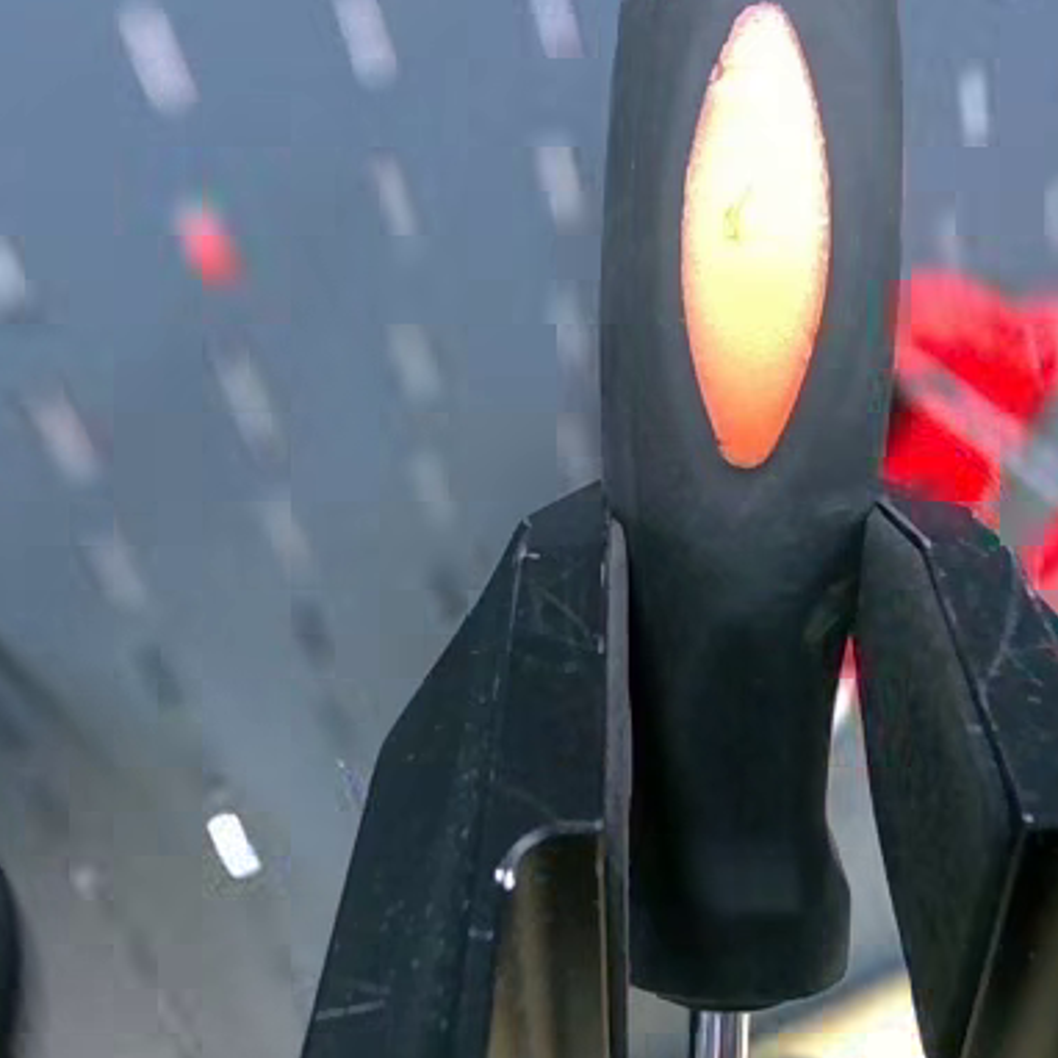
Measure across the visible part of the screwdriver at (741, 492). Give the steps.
Physical size ~ 2.2 cm
Edge pixels: (604, 487), (872, 498)
Apparent size = sqrt((872 - 604)**2 + (498 - 487)**2) = 268 px
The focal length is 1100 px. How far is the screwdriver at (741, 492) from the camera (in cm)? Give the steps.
Depth = focal length * physical size / apparent size = 1100 * 2.2 / 268 = 9.0 cm
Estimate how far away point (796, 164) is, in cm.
8.2
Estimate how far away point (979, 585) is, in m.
0.077
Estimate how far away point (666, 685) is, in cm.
8.7
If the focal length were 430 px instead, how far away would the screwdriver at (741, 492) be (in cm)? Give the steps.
Depth = focal length * physical size / apparent size = 430 * 2.2 / 268 = 3.5 cm
